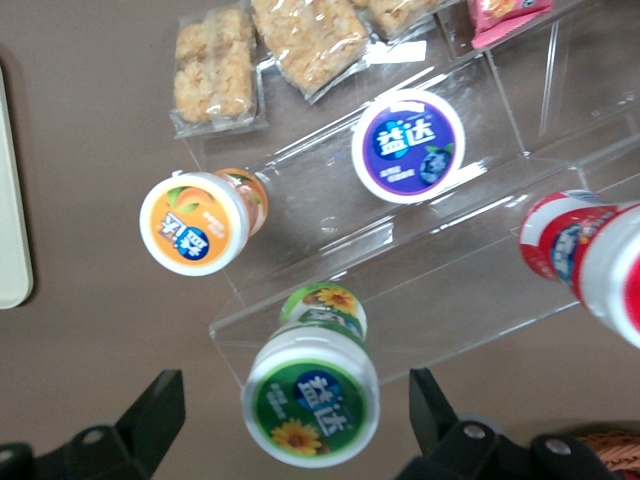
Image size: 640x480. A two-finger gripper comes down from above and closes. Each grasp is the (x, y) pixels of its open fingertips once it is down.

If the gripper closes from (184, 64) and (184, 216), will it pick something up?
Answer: No

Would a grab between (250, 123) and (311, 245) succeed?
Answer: No

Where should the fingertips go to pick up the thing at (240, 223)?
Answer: [[182, 154], [238, 274]]

